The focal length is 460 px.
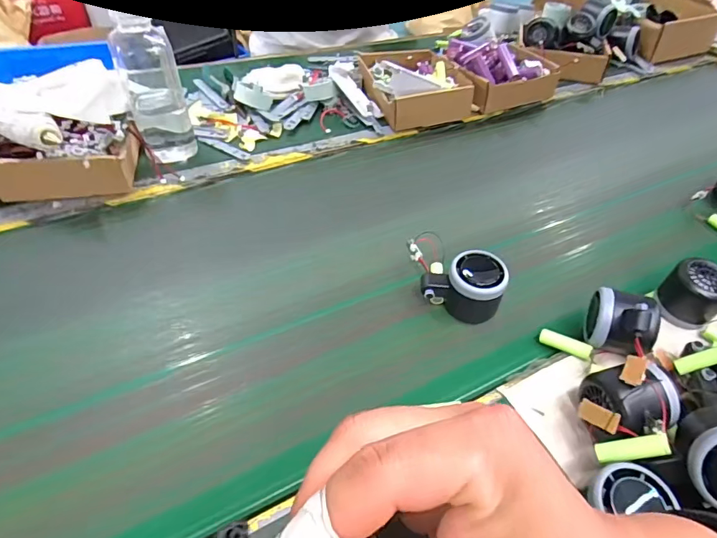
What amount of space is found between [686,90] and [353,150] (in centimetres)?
74.4

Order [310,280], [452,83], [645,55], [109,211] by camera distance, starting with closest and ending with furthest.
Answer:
[310,280] < [109,211] < [452,83] < [645,55]

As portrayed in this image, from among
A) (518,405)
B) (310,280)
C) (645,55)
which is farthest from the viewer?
(645,55)

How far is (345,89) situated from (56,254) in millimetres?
440

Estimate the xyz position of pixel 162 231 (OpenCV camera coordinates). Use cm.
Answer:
(-22.4, -4.3, 55.9)

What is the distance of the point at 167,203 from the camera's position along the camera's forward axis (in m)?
0.585

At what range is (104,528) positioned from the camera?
35.8 cm

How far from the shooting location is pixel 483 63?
28.05 inches

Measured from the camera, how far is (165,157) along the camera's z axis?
0.637 meters

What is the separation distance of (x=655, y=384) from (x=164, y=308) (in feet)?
1.471

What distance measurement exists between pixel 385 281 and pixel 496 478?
38.3 cm

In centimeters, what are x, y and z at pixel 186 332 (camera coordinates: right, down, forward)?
(-16.2, 6.0, 46.1)

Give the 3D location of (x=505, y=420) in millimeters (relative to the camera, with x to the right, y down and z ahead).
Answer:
(42, 43, 128)

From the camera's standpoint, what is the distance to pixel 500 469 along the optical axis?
4.74 inches

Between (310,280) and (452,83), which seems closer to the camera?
(310,280)

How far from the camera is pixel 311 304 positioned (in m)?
0.487

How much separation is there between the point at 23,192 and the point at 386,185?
0.422m

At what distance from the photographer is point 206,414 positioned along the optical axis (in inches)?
16.44

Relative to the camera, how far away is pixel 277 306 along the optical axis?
0.482m

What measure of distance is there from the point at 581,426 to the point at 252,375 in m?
0.294

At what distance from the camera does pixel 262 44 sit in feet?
3.835

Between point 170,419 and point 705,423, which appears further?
point 170,419

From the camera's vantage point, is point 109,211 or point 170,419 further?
point 109,211
